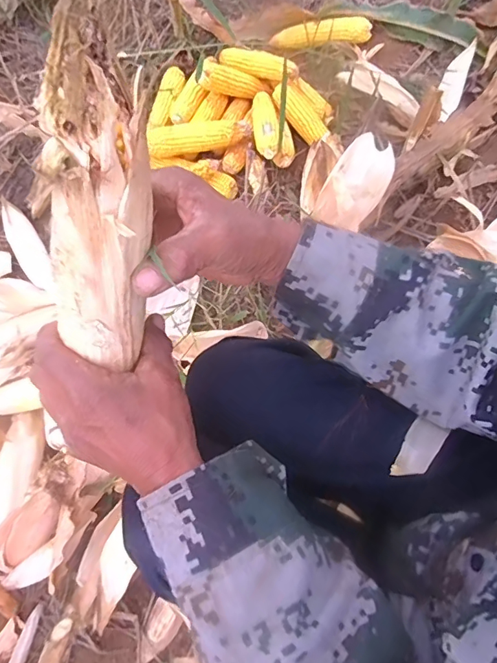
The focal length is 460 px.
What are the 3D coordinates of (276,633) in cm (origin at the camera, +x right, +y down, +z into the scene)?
(1.7, 18.9, 28.9)

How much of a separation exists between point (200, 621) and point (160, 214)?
0.274 metres

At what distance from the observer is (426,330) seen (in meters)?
0.368

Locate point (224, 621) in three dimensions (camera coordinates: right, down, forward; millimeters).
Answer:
(-15, 190, 303)

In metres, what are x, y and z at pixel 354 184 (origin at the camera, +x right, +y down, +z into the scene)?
(0.205, -0.285, 0.895)

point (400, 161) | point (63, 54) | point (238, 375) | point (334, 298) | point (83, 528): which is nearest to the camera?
point (63, 54)

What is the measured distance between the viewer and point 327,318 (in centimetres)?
37.3

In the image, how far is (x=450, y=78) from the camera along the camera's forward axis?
1070 millimetres

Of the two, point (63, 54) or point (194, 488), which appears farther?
point (194, 488)

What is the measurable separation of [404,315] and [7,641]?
881 mm

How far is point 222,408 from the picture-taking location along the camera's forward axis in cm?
44.5

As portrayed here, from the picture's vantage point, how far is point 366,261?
1.155ft

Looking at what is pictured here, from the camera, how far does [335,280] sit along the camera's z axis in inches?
13.76

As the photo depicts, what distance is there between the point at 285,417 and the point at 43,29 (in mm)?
1260

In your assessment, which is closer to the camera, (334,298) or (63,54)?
(63,54)

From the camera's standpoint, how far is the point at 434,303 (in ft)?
1.193

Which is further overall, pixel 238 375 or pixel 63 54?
pixel 238 375

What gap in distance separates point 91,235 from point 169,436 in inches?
5.93

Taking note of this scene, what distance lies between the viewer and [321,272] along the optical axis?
0.349 m

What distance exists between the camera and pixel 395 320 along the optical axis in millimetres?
364

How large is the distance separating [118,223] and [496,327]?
280 millimetres

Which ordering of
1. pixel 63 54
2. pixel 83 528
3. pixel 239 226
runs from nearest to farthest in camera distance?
1. pixel 63 54
2. pixel 239 226
3. pixel 83 528

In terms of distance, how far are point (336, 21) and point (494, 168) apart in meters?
0.493
